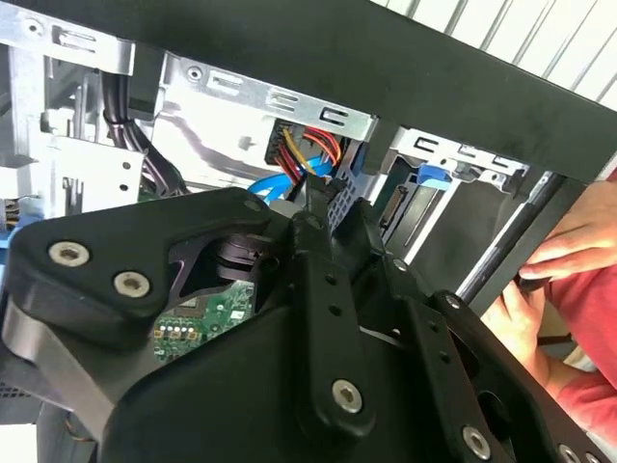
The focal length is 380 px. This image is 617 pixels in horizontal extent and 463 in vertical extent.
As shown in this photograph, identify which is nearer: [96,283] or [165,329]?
[96,283]

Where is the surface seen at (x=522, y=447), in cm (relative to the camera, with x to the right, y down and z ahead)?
(4.6, 4.6, 8.1)

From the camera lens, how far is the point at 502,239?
0.222 m

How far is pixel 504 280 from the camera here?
0.235m

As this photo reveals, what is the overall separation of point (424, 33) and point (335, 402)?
13.2 centimetres

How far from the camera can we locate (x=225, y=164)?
33.9cm

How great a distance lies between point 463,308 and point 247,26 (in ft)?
0.375

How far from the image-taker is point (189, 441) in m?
0.053

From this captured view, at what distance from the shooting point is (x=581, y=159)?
191 mm

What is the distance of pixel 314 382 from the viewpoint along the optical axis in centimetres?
6.2

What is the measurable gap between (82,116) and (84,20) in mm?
75

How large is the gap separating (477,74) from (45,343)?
0.165 m

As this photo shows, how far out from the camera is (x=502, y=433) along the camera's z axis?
0.087 metres

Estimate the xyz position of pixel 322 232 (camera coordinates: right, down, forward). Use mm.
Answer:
(5, 1, 117)

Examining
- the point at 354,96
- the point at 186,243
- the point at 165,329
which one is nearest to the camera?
the point at 186,243

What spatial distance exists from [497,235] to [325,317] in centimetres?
18.0

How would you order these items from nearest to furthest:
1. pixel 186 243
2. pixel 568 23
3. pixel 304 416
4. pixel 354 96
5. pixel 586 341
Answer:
pixel 304 416, pixel 186 243, pixel 354 96, pixel 568 23, pixel 586 341

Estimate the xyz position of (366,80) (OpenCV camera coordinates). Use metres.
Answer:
(0.023, -0.056, 0.144)

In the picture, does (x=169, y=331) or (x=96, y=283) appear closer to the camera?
(x=96, y=283)

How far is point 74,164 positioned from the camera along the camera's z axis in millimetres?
148

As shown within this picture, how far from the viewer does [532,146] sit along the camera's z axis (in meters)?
0.179

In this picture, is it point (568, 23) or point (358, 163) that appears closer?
point (358, 163)

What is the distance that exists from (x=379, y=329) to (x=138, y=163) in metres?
0.114
